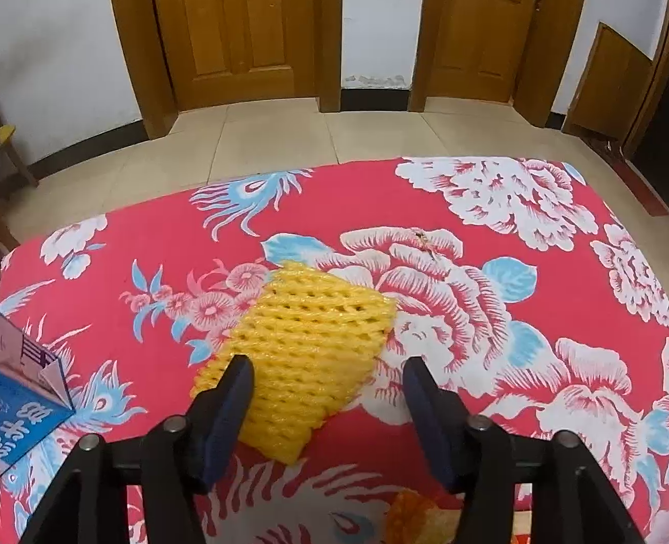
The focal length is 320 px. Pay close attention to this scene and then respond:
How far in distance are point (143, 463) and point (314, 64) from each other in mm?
1705

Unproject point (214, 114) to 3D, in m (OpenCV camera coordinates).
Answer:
(-0.634, -0.843, 1.441)

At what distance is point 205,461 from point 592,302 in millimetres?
223

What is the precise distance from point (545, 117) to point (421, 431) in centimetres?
220.0

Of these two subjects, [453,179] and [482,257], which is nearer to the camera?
[482,257]

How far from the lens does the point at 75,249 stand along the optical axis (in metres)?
0.176

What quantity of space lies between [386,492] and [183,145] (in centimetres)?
154.0

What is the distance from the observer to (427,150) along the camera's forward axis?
1238mm

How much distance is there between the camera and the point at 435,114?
145.9cm

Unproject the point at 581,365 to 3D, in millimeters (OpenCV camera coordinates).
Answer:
(138, 51, 129)

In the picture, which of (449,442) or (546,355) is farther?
(546,355)

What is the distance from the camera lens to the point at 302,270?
14.8 centimetres

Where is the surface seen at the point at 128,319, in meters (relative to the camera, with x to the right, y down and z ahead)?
(-0.113, 0.026, 0.145)

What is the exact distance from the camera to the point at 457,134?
4.424 feet

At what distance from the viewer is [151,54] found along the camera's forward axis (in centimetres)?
106.6

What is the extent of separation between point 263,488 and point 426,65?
167.2 centimetres

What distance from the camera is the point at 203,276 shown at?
6.39 inches

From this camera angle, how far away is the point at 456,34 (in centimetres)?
128.9

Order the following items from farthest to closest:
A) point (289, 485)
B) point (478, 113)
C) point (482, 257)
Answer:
point (478, 113), point (482, 257), point (289, 485)

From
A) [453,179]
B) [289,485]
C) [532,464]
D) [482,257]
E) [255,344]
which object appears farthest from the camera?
[453,179]

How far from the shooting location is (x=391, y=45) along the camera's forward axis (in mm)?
1160

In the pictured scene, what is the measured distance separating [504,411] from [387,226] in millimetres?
121
